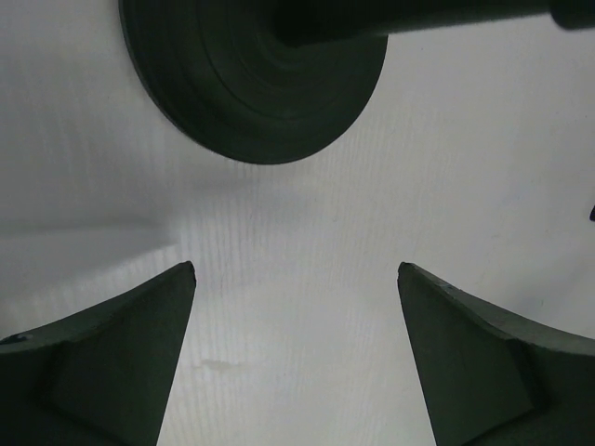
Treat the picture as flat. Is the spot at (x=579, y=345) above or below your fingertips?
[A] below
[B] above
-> [A]
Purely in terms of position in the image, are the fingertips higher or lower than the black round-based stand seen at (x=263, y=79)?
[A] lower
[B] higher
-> [A]
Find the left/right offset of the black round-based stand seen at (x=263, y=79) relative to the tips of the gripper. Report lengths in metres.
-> left: 0.013 meters
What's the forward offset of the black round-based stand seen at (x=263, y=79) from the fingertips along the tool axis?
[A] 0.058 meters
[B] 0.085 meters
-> [A]
